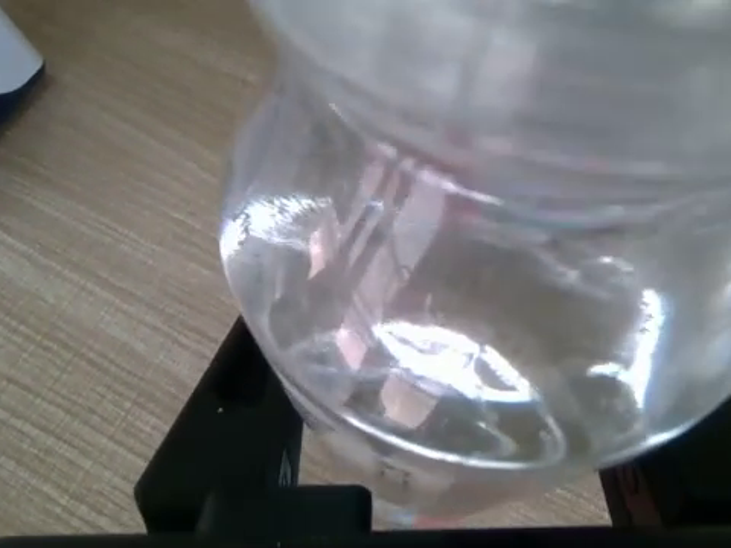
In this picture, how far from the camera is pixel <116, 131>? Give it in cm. Close to 23.3 centimeters.
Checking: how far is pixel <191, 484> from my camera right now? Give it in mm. Roughly 70 millimeters.
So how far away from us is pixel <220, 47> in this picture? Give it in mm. Its depth is about 247 millimeters.
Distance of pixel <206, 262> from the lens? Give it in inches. About 8.4 inches.
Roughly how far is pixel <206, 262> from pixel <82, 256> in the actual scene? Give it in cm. Close to 5.1 centimeters.
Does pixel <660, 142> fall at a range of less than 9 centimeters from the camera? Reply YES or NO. NO.
